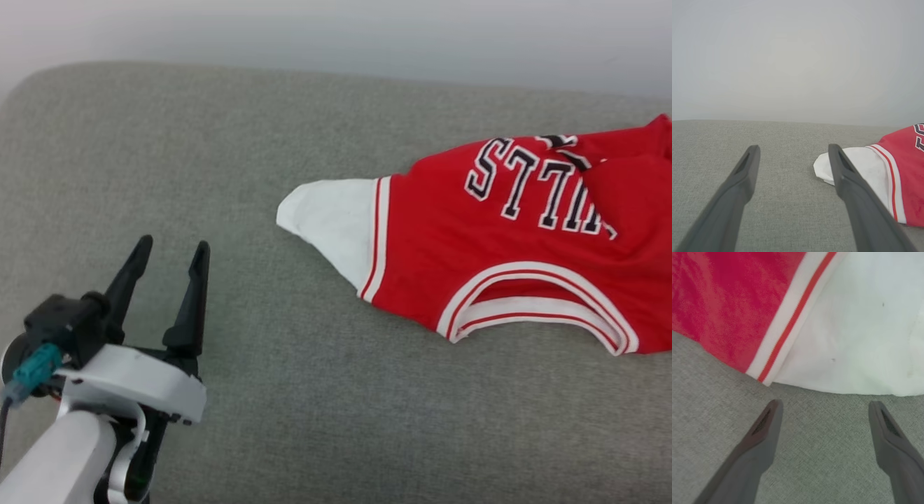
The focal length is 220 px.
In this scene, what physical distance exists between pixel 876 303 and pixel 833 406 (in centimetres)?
7.5

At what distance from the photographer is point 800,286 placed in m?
0.129

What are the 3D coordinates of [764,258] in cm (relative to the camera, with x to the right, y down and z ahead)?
(-1.8, -6.7, 12.7)

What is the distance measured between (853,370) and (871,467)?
7.6cm

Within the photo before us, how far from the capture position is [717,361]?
146 millimetres

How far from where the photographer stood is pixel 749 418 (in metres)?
0.148

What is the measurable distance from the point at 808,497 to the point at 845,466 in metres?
0.034

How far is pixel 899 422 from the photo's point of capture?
0.533 feet

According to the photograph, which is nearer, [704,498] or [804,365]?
[704,498]

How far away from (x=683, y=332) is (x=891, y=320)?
0.433 feet

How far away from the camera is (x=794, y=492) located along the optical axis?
0.150 meters

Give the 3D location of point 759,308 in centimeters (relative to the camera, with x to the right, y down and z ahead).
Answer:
(-2.3, -4.1, 13.4)

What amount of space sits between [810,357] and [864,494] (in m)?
0.111

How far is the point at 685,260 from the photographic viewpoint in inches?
5.15

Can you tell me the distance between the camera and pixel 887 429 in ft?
0.278

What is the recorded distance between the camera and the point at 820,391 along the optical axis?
0.505 ft

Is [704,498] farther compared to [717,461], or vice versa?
[717,461]

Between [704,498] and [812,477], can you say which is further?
[812,477]

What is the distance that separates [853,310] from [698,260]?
95 mm

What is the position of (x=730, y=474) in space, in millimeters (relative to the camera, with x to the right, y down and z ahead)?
(-22, 31, 71)

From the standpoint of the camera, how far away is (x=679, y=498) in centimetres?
14.2
